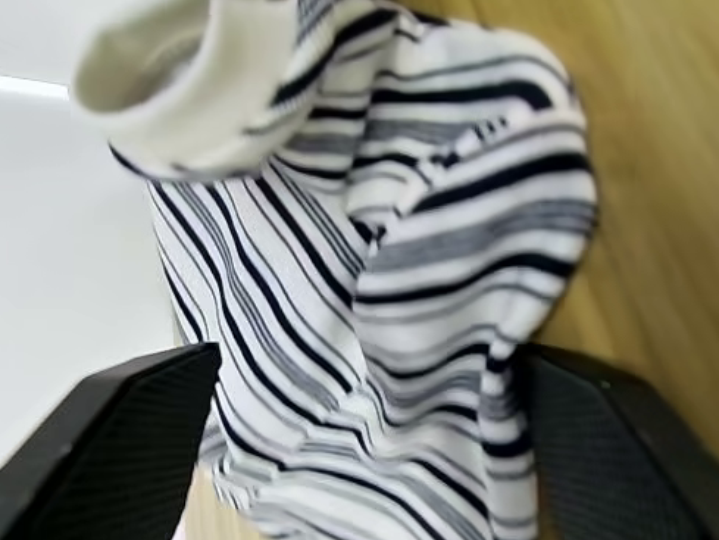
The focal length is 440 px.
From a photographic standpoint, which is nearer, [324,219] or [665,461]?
[665,461]

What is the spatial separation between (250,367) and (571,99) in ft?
0.419

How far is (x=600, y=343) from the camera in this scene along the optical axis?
0.084m

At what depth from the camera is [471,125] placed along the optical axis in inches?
3.82

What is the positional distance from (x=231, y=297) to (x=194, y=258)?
3.2 centimetres

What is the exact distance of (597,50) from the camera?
0.085 m

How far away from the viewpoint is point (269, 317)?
151 mm

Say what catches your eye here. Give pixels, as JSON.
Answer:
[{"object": "pale collar rib", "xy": [199, 59]}]

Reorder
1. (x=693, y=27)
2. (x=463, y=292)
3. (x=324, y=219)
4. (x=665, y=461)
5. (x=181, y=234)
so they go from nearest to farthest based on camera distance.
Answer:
(x=665, y=461)
(x=693, y=27)
(x=463, y=292)
(x=324, y=219)
(x=181, y=234)

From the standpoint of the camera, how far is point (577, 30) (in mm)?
89

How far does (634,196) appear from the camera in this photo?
7.9 cm

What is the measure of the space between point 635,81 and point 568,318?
0.145ft

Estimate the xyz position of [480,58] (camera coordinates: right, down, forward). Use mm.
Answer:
(25, -43, 94)

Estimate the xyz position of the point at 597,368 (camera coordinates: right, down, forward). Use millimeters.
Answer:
(36, 15, 67)

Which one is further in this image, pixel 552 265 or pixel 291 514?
pixel 291 514

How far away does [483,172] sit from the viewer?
9.2 cm

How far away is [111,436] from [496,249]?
0.250 ft

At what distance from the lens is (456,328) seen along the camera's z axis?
0.099 m
